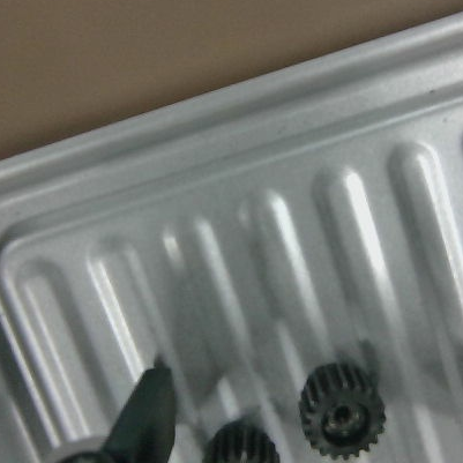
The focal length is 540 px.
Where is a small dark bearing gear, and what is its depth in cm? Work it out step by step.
Location: (240, 442)
Edge pixels: (208, 442), (271, 442)
Apparent span = 271 - 208 = 63 px
Real span: about 1.7 cm
Depth = focal length * real span / apparent span = 540 * 1.7 / 63 = 14.6 cm
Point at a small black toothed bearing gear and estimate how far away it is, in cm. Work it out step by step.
Location: (343, 408)
Edge pixels: (302, 423), (380, 397)
Apparent span = sqrt((380 - 302)^2 + (423 - 397)^2) = 82 px
Real span: about 2.1 cm
Depth = focal length * real span / apparent span = 540 * 2.1 / 82 = 13.8 cm
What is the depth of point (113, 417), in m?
0.146
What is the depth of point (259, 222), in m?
0.140
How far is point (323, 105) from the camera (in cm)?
13.6
